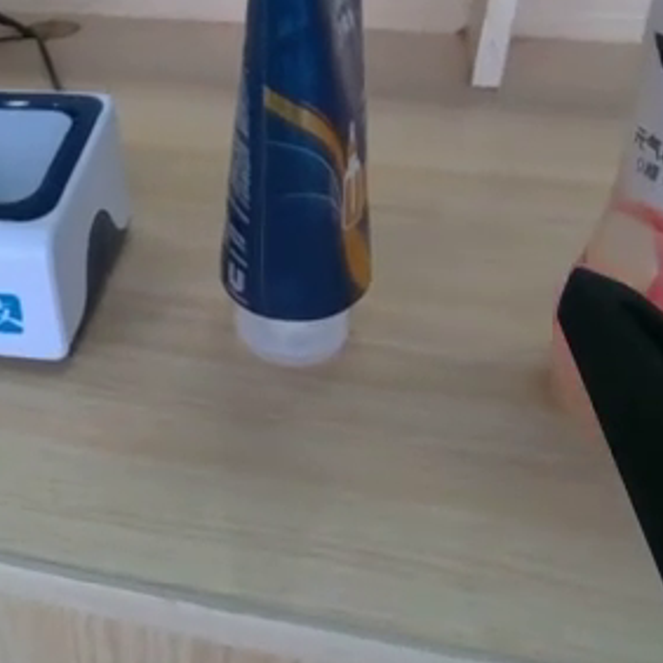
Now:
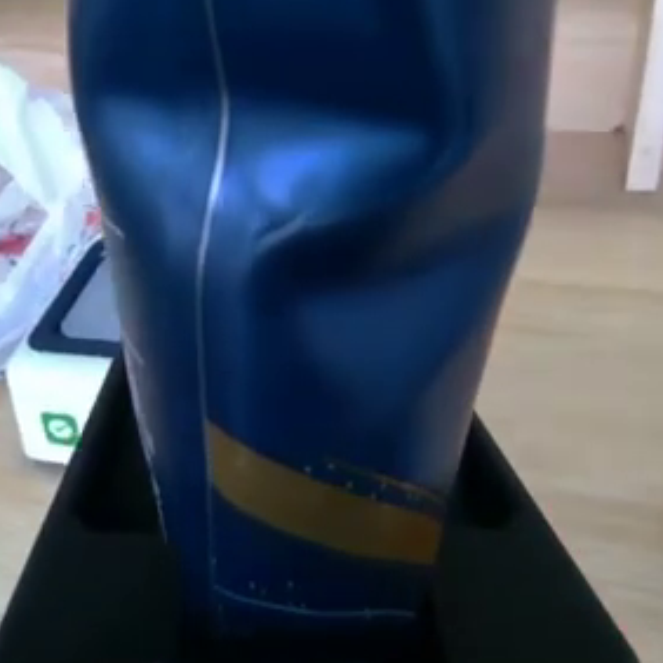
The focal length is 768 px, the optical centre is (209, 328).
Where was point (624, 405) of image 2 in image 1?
[481, 277]
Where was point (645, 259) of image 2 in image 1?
[493, 148]
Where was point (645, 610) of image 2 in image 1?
[511, 459]
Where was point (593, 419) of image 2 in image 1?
[453, 290]
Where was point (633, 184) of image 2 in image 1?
[479, 80]
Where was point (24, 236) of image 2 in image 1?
out of view
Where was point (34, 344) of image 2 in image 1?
out of view
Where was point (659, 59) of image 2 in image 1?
out of view
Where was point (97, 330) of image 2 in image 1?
out of view
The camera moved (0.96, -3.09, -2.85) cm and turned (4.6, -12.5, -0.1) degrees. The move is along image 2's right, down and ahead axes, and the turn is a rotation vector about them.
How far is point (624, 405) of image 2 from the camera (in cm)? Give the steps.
Match in image 1: (481, 277)
Lens distortion: small
Corrected for the turn = (481, 277) rotated by (-4.6, 12.5, 0.1) degrees = (688, 337)
Parallax in y = 337 - 405 = -68 px
Pixels from centre = 337 - 328 = 9 px
Depth = (focal length · move down - pixels from centre · move ahead) / parallax = (768 · (-3.09) - 9 · (-2.85)) / (-68) = (-2373.12 - (-25.65)) / (-68) = -2347.47 / (-68) = 34.5 cm
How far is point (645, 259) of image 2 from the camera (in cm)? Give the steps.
Match in image 1: (493, 148)
Lens distortion: small
Corrected for the turn = (493, 148) rotated by (-4.6, 12.5, 0.1) degrees = (697, 196)
Parallax in y = 196 - 259 = -63 px
Pixels from centre = 196 - 328 = -132 px
Depth = (focal length · move down - pixels from centre · move ahead) / parallax = (768 · (-3.09) - (-132) · (-2.85)) / (-63) = (-2373.12 - 376.2) / (-63) = -2749.32 / (-63) = 43.6 cm
